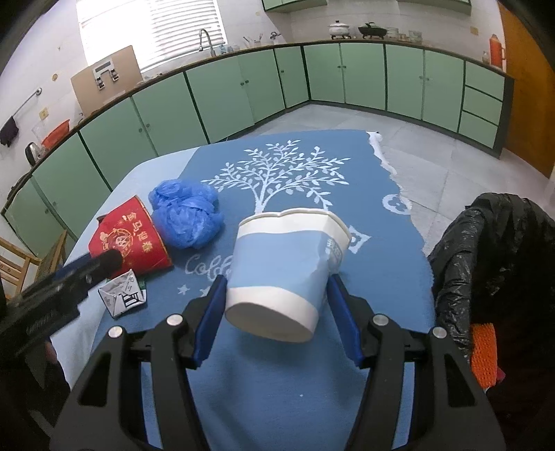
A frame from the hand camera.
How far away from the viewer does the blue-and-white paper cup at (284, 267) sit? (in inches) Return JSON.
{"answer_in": 4.1}
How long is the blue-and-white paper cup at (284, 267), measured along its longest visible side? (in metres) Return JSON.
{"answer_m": 0.080}
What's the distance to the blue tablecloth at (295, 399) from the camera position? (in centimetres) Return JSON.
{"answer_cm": 10.1}
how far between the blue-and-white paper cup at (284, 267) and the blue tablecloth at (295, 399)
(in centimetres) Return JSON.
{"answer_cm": 8.9}
